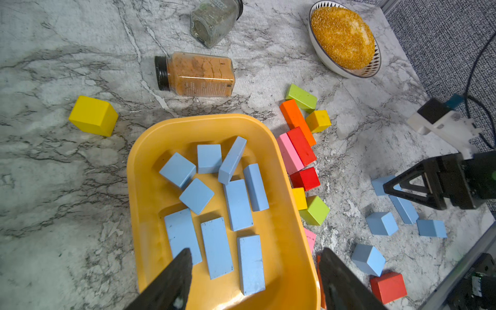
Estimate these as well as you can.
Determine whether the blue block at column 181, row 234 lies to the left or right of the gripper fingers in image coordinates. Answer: Left.
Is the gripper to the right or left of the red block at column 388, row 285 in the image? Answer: Left.
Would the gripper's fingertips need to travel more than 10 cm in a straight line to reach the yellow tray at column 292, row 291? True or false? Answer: True.
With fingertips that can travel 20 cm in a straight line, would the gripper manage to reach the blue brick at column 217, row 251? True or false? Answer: True.
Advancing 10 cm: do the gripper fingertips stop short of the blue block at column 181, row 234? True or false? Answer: False.
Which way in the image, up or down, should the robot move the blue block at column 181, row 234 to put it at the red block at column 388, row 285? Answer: Down.
